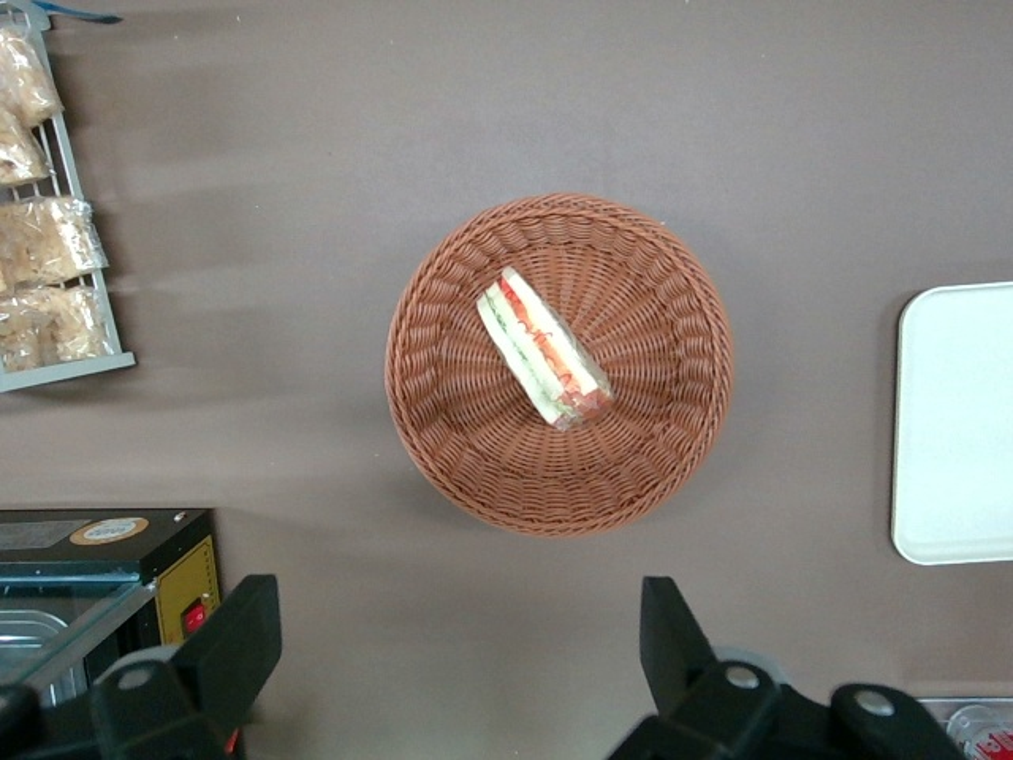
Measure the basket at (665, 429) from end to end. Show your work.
Actual size: about 29.3 cm
Opposite edges: (385, 364), (732, 364)
Apparent size = 732 - 385 = 347 px
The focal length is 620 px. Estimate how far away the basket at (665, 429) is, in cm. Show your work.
Depth = focal length * actual size / apparent size = 620 * 29.3 / 347 = 52.4 cm
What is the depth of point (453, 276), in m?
0.532
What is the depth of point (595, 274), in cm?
54.4
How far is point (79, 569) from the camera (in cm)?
48.9
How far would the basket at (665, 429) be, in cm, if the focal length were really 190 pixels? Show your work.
Depth = focal length * actual size / apparent size = 190 * 29.3 / 347 = 16.0 cm
